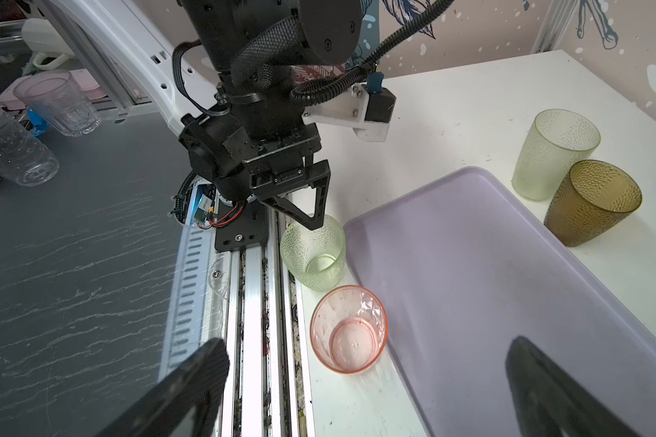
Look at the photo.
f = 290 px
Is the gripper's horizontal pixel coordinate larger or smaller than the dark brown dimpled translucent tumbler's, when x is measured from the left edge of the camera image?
smaller

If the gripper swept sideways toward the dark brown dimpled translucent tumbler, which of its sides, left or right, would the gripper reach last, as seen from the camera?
right

